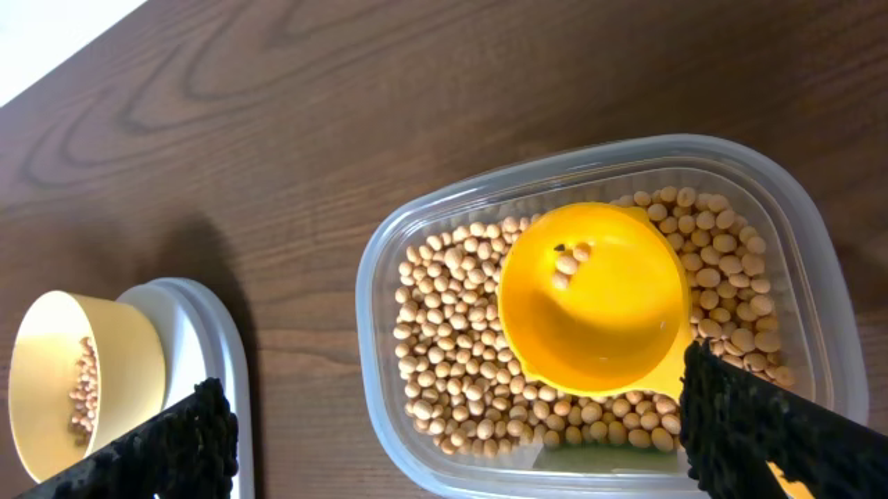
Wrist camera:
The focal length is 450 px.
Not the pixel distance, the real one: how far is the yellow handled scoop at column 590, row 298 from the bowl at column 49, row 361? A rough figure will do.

365 mm

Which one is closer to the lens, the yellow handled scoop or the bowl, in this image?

the yellow handled scoop

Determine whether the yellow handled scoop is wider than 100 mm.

no

